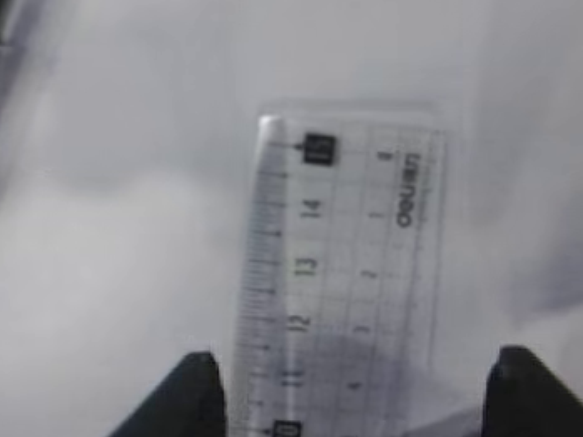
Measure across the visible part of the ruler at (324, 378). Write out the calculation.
Actual size ≈ 3.1 cm
Edge pixels: (235, 368), (406, 388)
Size in pixels = √((406 - 235)² + (388 - 368)²) = 172 px
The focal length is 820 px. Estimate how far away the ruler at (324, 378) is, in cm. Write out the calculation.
Depth = focal length · actual size / size in pixels = 820 · 3.1 / 172 = 14.8 cm
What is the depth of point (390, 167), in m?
0.138
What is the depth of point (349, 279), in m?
0.143
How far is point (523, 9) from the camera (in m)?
0.131
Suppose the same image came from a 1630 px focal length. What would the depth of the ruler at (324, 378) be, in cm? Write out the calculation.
Depth = focal length · actual size / size in pixels = 1630 · 3.1 / 172 = 29.4 cm
